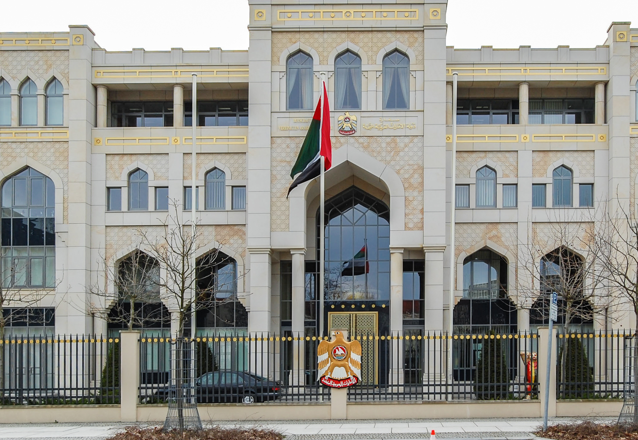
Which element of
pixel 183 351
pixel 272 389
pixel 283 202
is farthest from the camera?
pixel 283 202

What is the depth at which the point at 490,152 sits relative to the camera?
99.4 ft

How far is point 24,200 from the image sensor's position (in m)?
31.0

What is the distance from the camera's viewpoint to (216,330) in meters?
30.7

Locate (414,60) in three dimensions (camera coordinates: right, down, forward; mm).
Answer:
(3839, -6409, 28781)

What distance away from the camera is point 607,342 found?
22.3 meters

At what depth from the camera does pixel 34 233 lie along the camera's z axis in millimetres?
30887

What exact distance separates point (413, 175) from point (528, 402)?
1227 centimetres

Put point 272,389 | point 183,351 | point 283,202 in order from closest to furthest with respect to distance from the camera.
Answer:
point 183,351 < point 272,389 < point 283,202

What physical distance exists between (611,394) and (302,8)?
1897 cm

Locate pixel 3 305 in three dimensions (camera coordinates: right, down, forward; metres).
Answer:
(-13.02, 3.54, 30.22)

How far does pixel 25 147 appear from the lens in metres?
31.0

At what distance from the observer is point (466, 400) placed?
60.2 feet

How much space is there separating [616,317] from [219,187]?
17.1m

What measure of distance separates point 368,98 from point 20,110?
14921 millimetres

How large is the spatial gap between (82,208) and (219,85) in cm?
780

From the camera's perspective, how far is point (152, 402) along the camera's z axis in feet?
62.2

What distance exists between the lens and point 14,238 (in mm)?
30901

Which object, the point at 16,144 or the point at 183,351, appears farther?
the point at 16,144

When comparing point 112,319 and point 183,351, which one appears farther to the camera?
point 112,319

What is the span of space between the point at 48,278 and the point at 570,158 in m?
22.5

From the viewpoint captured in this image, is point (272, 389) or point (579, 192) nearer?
point (272, 389)

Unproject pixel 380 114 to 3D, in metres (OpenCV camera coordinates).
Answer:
(2.44, -4.20, 28.50)
